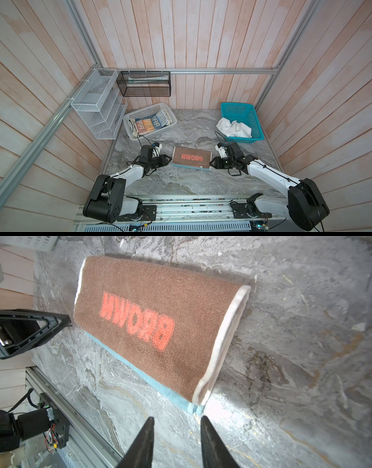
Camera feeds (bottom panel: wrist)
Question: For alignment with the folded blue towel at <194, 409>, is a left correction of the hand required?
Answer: no

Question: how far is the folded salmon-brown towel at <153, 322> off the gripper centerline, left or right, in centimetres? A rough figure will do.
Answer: left 3 cm

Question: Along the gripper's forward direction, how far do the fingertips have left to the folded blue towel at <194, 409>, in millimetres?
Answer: roughly 39 mm

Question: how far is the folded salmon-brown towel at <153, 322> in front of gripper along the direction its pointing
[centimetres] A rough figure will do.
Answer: roughly 9 cm

